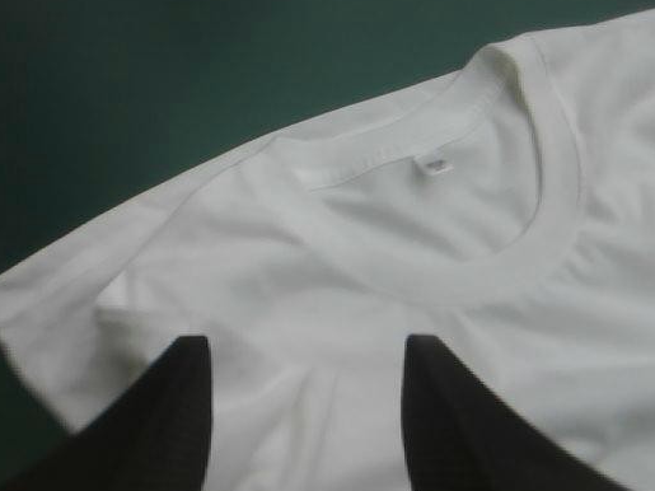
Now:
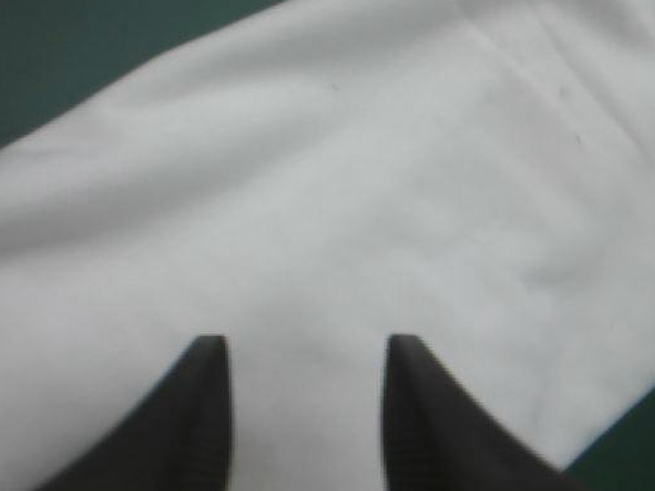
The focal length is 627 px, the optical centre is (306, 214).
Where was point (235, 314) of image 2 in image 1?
[562, 278]
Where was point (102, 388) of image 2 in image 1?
[494, 296]
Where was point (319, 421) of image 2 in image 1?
[604, 347]
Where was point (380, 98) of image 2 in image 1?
[650, 183]
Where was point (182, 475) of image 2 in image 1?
on the gripper
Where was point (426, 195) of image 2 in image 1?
out of view
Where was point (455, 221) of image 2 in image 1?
out of view
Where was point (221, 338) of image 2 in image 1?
on the gripper
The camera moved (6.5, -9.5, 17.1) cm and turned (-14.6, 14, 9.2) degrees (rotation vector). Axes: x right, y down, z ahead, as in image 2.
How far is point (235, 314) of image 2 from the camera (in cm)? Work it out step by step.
Match in image 1: (562, 278)
Lens distortion: small
Corrected for the turn = (562, 278) rotated by (14.6, -14, -9.2) degrees = (392, 90)
Disparity in y = 90 − 314 = -224 px
Pixels from centre = 90 − 214 = -124 px
Depth = (focal length × move down − pixels from centre × move ahead) / disparity = (627 × (-9.5) − (-124) × 17.1) / (-224) = (-5956.5 − (-2120.4)) / (-224) = -3836.1 / (-224) = 17.1 cm
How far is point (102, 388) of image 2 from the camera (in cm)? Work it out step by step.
Match in image 1: (494, 296)
Lens distortion: small
Corrected for the turn = (494, 296) rotated by (14.6, -14, -9.2) degrees = (333, 117)
Disparity in y = 117 − 388 = -271 px
Pixels from centre = 117 − 214 = -97 px
Depth = (focal length × move down − pixels from centre × move ahead) / disparity = (627 × (-9.5) − (-97) × 17.1) / (-271) = (-5956.5 − (-1658.7)) / (-271) = -4297.8 / (-271) = 15.9 cm
